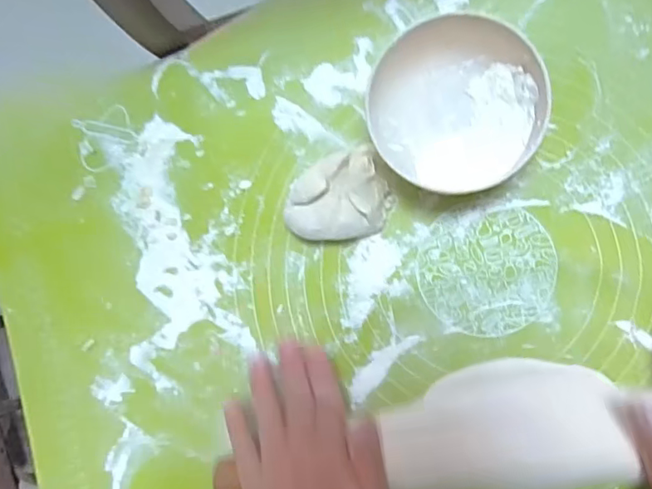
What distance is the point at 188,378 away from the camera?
1.340 ft

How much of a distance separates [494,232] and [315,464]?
0.193 m

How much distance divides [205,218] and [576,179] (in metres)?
0.264

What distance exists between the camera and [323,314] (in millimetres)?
398

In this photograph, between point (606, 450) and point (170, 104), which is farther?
point (170, 104)

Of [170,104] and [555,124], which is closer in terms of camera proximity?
[555,124]

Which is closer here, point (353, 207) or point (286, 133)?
point (353, 207)

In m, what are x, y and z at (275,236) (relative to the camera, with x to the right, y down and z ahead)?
(-0.036, -0.006, 0.407)

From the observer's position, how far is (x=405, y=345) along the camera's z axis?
0.386 metres

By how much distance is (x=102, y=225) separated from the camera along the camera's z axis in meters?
0.428

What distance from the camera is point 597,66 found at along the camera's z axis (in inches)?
14.87

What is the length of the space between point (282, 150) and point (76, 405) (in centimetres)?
24.2

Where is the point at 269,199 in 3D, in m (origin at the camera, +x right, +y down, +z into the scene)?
(-0.041, -0.033, 0.410)

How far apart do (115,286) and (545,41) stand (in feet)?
1.175

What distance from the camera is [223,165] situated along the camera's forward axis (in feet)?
1.356

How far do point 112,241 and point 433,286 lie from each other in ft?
0.786

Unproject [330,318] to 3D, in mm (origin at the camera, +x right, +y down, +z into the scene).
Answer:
(4, 52, 395)

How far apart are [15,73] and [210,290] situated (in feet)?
4.462

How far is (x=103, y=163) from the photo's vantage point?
0.427 meters

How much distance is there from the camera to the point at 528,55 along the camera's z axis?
0.335 metres

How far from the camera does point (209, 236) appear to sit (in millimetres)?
414
